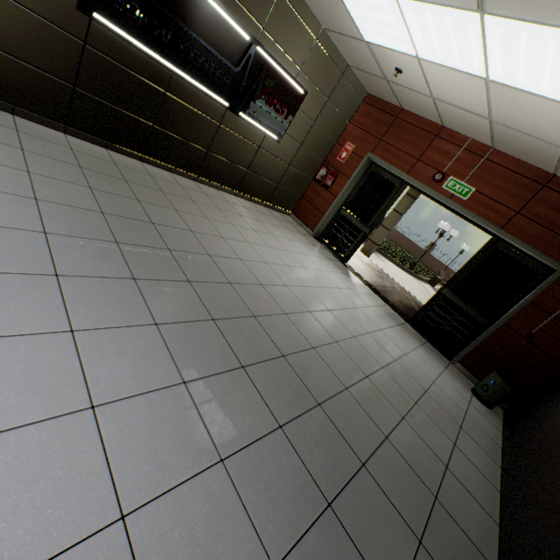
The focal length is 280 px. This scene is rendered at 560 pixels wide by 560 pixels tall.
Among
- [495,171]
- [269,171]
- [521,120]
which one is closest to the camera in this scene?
[521,120]

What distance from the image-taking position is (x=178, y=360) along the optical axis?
186 cm

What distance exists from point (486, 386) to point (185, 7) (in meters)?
6.81

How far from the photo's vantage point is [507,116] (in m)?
3.75

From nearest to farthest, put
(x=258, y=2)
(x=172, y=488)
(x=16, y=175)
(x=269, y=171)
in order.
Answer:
(x=172, y=488)
(x=16, y=175)
(x=258, y=2)
(x=269, y=171)

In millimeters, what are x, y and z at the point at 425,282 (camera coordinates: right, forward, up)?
(9195, 17672, -138)

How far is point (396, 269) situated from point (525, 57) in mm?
13273

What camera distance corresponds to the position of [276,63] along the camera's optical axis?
4.70m

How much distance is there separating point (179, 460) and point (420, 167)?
6.21m

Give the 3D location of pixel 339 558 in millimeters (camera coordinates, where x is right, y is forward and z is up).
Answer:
(303, 1437, -1430)

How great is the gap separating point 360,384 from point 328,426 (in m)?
0.84

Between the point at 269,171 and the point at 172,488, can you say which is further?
the point at 269,171

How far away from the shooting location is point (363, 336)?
3881 millimetres

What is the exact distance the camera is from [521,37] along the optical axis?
2.50 metres

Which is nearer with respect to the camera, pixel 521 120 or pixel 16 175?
pixel 16 175

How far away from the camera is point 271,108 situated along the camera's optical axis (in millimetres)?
5199

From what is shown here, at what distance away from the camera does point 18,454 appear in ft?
3.59

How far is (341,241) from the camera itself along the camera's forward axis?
22.7 ft

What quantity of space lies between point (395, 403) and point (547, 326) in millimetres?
3318

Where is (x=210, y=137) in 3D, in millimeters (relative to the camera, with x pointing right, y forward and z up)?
(-1228, 4941, 2509)

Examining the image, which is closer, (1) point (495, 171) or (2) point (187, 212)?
(2) point (187, 212)

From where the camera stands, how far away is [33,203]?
2305mm

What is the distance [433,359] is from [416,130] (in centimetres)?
447
